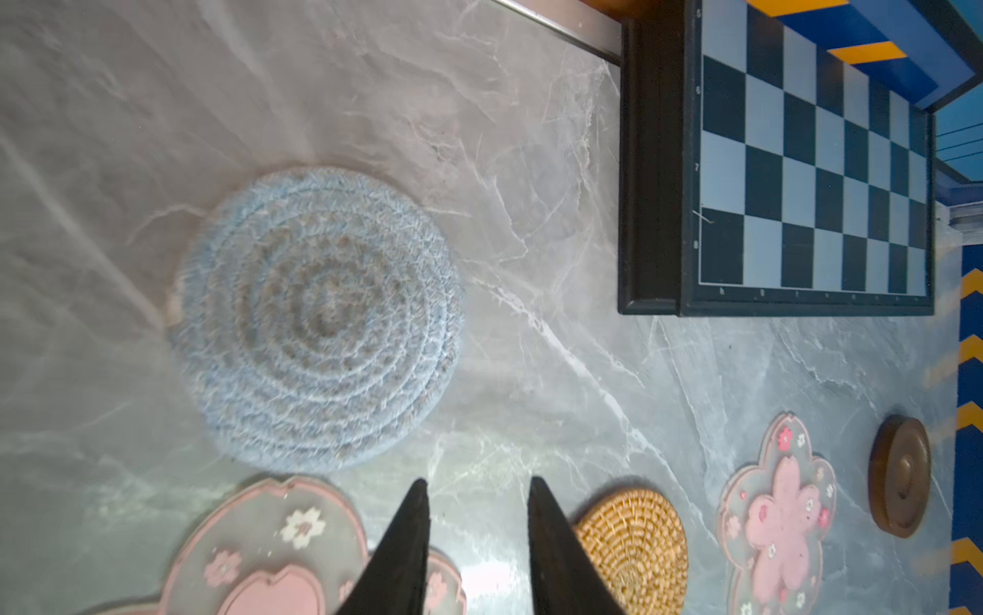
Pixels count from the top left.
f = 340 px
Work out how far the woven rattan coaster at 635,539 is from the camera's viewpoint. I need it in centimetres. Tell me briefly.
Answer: 19.8 cm from the camera.
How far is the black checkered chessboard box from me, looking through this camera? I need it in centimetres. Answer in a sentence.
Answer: That's 19.2 cm.
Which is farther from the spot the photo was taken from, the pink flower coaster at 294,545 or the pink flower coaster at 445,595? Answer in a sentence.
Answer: The pink flower coaster at 445,595 is deeper.
